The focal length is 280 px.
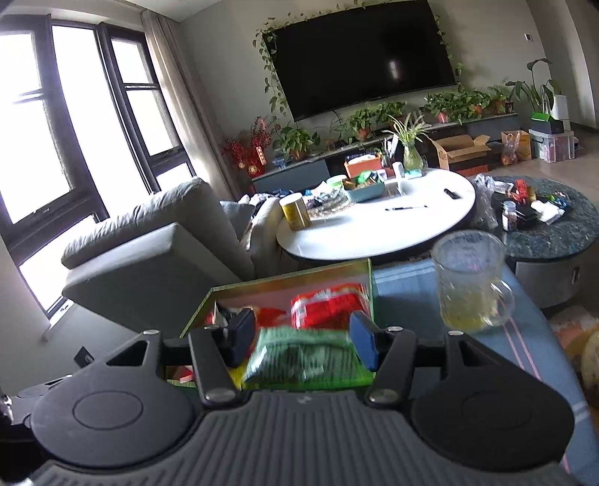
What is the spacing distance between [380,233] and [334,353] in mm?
579

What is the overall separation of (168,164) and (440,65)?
2537 millimetres

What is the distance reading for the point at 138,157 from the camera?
164.7 cm

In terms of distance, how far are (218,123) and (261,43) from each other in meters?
0.865

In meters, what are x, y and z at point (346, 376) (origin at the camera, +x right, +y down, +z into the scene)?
(0.040, 0.116, 0.231)

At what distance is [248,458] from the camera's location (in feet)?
0.123

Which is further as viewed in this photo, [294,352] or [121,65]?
[121,65]

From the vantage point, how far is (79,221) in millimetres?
1085

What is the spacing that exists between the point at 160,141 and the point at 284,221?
5.171 ft

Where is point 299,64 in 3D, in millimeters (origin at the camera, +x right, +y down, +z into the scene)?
(-22, -1590, 2041)

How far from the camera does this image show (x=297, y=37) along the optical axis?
1.913 m

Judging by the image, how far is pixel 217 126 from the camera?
2.325 meters

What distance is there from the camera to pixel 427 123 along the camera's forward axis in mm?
2111

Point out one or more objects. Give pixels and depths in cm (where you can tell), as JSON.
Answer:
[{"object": "red packet", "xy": [330, 310], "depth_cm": 33.0}, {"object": "green packet", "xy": [307, 355], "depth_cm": 25.7}, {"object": "glass mug", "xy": [470, 280]}, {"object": "dark round side table", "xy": [554, 239]}, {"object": "round white table", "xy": [378, 221], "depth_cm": 85.1}]

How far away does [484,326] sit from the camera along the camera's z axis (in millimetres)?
272

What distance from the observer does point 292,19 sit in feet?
6.048

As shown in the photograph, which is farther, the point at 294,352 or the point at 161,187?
the point at 161,187
